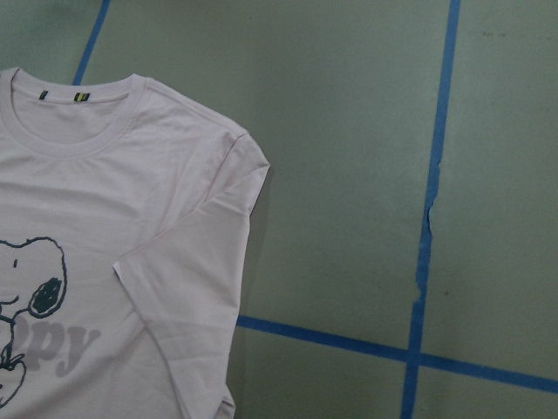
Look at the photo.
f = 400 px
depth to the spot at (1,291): 40.2 centimetres
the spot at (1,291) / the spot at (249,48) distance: 35.9 centimetres
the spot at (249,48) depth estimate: 44.2 centimetres
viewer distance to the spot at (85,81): 46.3 centimetres
